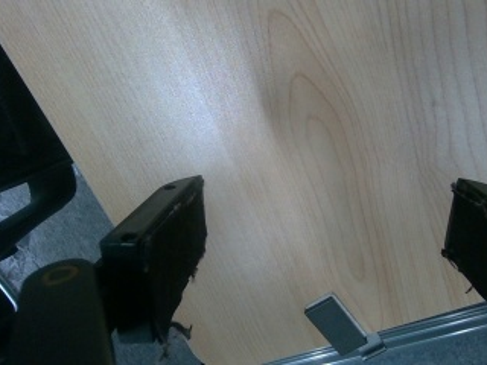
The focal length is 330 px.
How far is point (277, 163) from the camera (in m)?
0.17
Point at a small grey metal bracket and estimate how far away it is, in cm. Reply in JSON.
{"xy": [327, 315], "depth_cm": 20.7}
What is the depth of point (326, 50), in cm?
15.7
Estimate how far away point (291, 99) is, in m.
0.16
